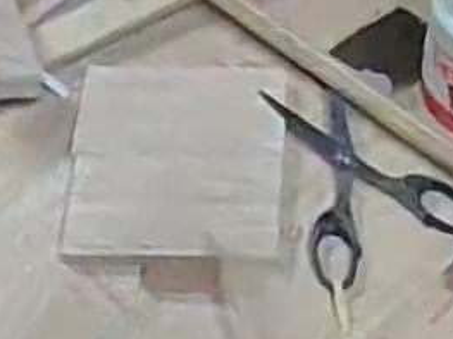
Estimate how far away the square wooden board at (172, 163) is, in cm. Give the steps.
Opposite edges: (70, 163), (283, 163)
Actual size ≈ 12.9 cm
Size in the image = 283 − 70 = 213 px
Focal length ≈ 1010 px
Distance from the camera = focal length × actual size ÷ size in the image = 1010 × 12.9 ÷ 213 = 61.2 cm
